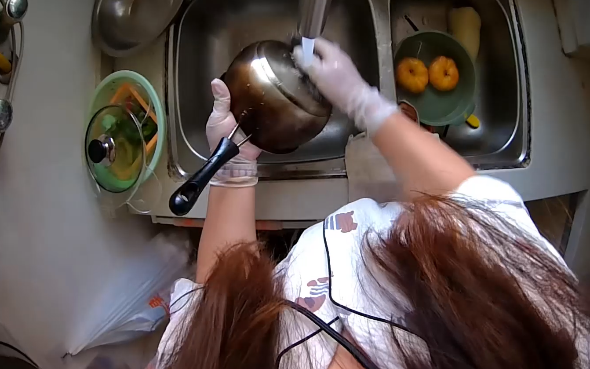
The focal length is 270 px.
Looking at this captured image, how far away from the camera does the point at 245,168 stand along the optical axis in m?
0.359

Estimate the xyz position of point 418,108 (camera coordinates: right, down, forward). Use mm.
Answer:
(284, -172, 559)

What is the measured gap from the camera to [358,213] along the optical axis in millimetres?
329

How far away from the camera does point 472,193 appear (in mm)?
248

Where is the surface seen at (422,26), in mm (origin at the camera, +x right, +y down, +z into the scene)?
(314, -383, 527)

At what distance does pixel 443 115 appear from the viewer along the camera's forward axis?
20.74 inches

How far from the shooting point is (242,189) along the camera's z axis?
35.6 centimetres

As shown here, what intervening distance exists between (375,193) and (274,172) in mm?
281

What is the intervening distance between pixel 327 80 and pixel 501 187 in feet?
0.861

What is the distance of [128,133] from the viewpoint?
465mm

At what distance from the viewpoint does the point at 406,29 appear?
1.749 feet

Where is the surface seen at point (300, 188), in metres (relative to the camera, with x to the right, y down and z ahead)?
(0.011, 0.007, 0.488)

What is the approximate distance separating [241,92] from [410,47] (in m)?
0.862

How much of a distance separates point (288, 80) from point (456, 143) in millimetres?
469

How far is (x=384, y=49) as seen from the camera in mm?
431

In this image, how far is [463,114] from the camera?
500mm
